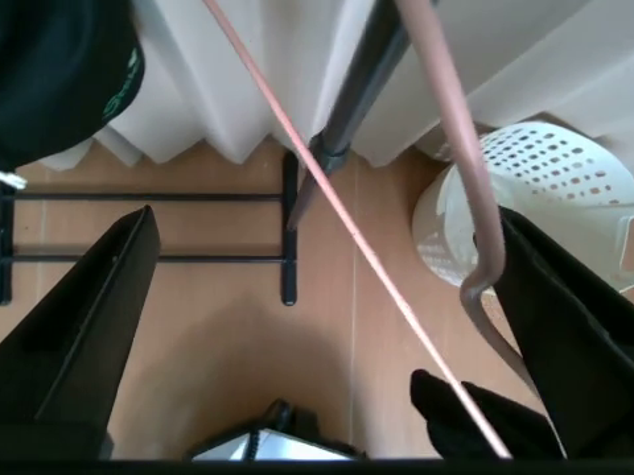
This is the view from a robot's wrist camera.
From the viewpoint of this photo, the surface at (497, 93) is 82 centimeters away.
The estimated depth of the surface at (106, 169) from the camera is 113 centimeters.
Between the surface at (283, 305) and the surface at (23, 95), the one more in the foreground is the surface at (23, 95).
